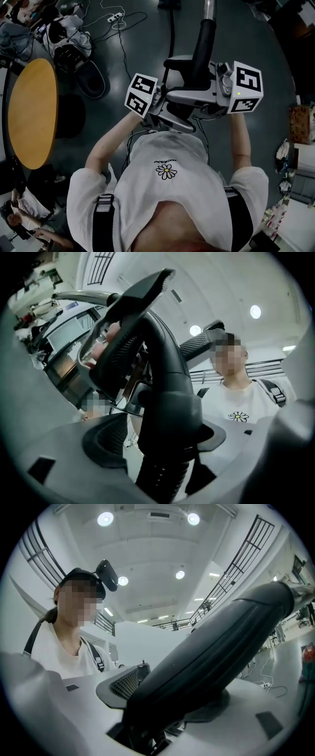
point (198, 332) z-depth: 3.1 m
